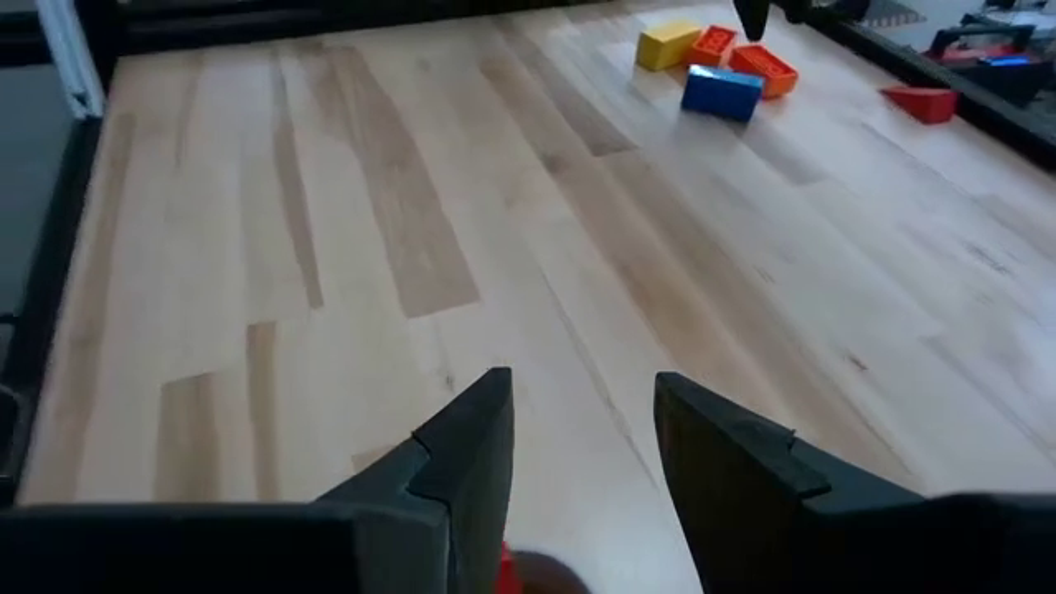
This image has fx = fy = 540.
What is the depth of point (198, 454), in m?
0.255
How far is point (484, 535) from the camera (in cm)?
7.9
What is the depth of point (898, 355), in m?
0.312
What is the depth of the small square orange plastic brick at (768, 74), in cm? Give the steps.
Real span ≈ 6.6 cm
Edge pixels: (739, 48), (788, 92)
Span in the image = √((788 − 739)² + (92 − 48)²) = 66 px
Distance from the camera = focal length × real span ÷ span in the image = 540 × 6.6 ÷ 66 = 54.0 cm
